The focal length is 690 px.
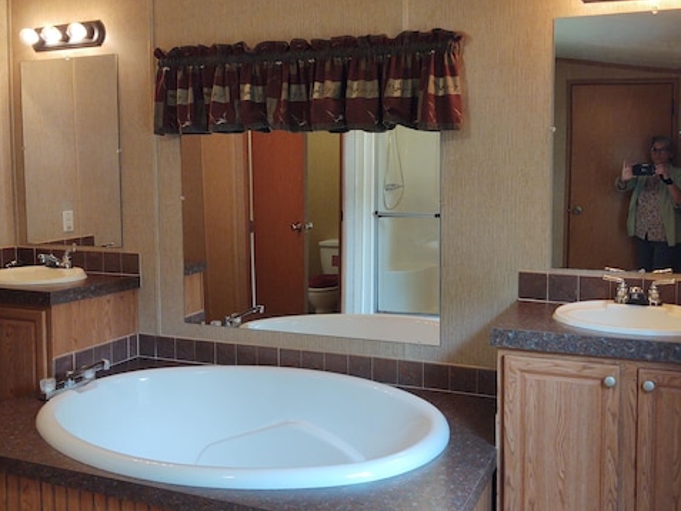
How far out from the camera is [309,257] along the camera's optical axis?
9.63ft

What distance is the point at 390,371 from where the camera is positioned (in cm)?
276

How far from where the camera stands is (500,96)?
2498mm

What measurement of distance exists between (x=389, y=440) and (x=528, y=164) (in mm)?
1116

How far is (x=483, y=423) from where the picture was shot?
7.70ft

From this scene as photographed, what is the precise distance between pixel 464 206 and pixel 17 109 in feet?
7.61

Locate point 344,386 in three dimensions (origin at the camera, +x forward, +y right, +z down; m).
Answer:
(2.64, 0.02, 0.50)

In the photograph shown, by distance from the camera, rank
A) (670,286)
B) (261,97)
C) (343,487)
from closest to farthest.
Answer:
(343,487), (670,286), (261,97)

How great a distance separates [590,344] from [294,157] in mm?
1474

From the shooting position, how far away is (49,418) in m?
2.35

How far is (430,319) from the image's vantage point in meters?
2.71

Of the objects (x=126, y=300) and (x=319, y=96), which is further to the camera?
(x=126, y=300)

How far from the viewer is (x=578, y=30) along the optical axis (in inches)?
94.3

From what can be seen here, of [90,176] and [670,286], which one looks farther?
[90,176]

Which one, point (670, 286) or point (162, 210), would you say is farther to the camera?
point (162, 210)

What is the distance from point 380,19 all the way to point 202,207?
1.16 meters

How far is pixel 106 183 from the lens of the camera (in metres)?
3.25

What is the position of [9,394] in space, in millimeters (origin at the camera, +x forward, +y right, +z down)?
(2967, -1378, 577)

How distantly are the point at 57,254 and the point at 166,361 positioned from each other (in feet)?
2.67

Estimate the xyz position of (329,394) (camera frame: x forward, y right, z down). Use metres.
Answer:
(2.68, -0.04, 0.53)

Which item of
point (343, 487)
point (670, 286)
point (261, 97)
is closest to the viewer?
point (343, 487)

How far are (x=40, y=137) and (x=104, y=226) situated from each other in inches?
22.8

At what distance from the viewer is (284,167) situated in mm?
2934
